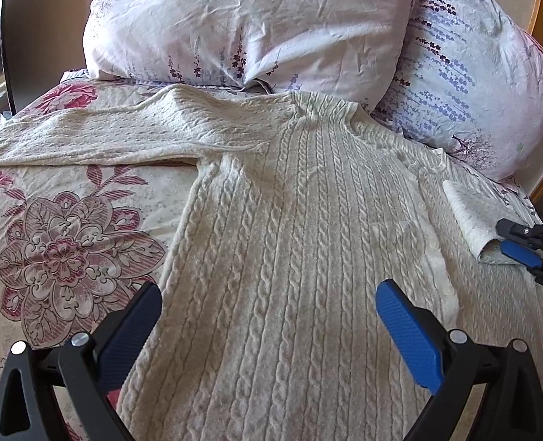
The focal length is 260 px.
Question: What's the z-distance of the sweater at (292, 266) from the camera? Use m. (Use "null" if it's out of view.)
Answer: That's 0.171 metres.

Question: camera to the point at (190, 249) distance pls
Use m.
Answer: Looks like 0.156 metres.

